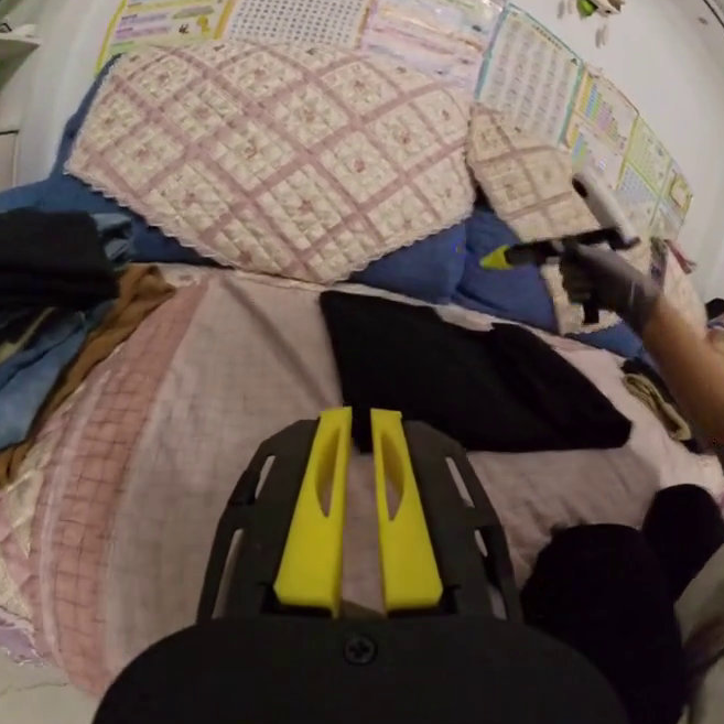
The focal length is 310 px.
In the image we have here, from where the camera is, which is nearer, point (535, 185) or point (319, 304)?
point (319, 304)

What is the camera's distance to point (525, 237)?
1119mm

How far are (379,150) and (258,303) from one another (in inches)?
25.63

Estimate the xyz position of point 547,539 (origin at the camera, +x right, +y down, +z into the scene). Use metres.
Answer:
(0.275, 0.250, 0.356)

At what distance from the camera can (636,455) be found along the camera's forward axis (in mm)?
619

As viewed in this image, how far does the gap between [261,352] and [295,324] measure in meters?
0.144

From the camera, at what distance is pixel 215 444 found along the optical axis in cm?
35.3

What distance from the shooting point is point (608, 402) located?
27.28 inches

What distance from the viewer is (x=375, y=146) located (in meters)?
0.887

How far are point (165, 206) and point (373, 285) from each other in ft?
2.312

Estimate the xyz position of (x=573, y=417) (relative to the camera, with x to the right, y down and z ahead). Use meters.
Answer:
(0.502, 0.114, 0.627)

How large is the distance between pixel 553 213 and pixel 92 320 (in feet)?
5.230

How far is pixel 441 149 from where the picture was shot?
972 mm

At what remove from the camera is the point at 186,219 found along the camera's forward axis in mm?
763

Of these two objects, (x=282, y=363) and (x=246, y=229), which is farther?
(x=246, y=229)

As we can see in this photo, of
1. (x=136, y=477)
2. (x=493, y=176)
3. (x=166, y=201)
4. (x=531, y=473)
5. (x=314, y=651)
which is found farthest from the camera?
(x=493, y=176)

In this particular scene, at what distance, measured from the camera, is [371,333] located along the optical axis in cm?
67.4

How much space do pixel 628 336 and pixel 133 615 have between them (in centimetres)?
219.7

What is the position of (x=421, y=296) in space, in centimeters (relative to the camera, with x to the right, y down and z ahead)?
(21.4, -23.9, 111.2)

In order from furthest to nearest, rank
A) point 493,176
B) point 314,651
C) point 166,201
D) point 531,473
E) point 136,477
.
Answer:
point 493,176
point 166,201
point 531,473
point 136,477
point 314,651

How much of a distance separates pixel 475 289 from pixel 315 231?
2.200 ft

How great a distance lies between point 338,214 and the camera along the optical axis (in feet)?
2.913

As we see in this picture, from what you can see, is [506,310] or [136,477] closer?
[136,477]
